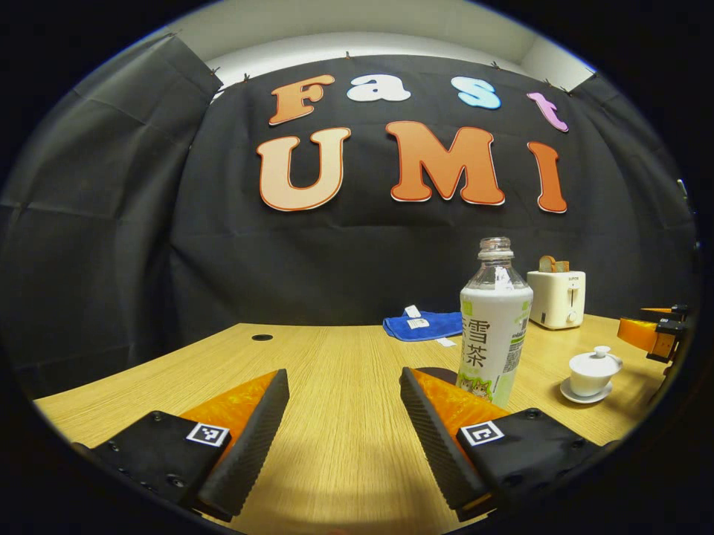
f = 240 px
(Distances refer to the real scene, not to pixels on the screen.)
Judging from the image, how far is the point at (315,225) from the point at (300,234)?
0.062 m
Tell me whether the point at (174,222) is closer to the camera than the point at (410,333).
no
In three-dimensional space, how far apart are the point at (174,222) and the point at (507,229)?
1.259 m
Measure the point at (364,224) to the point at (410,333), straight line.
0.400 m
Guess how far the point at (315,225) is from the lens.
0.753 m
